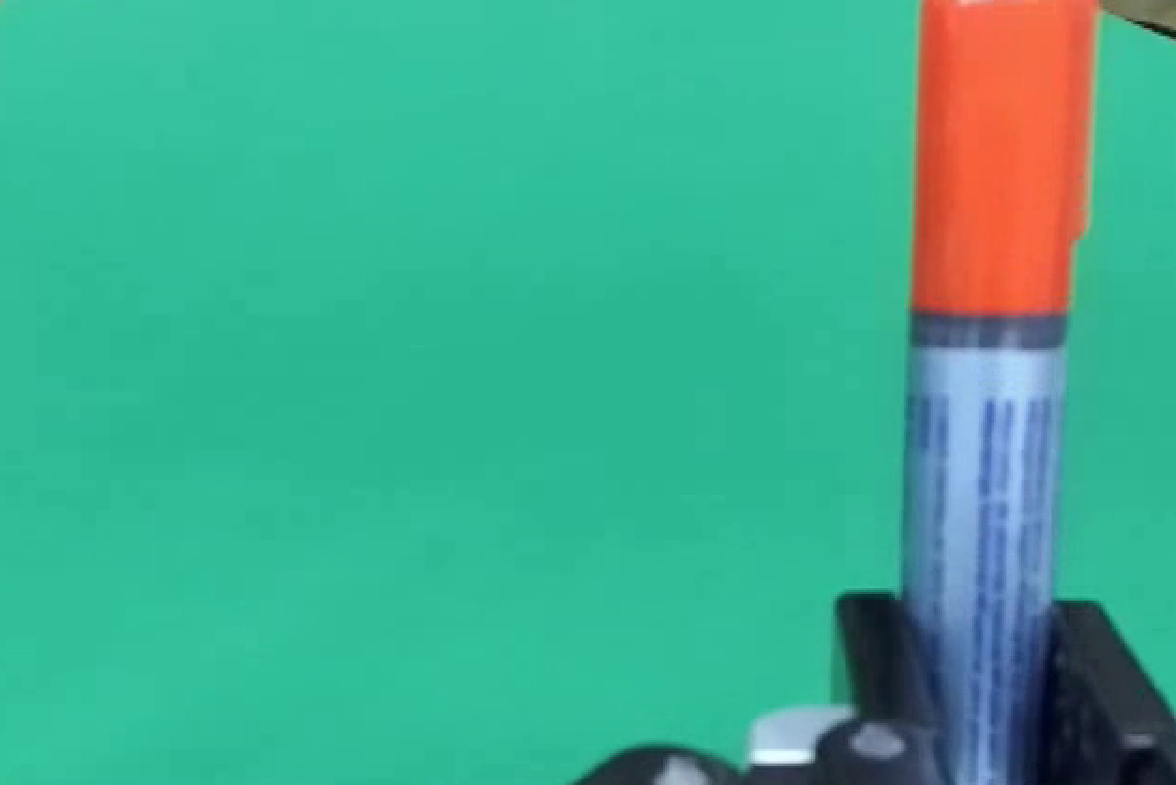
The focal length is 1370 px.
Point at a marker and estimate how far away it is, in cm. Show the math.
Position in the image: (1012, 12)
Endpoints: (906, 417), (1058, 426)
Size in pixels = √((1058 − 906)² + (426 − 417)²) = 152 px
Actual size ≈ 1.7 cm
Depth = focal length × actual size / size in pixels = 1370 × 1.7 / 152 = 15.3 cm
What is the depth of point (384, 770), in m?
0.344
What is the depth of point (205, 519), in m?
0.394
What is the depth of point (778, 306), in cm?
46.9
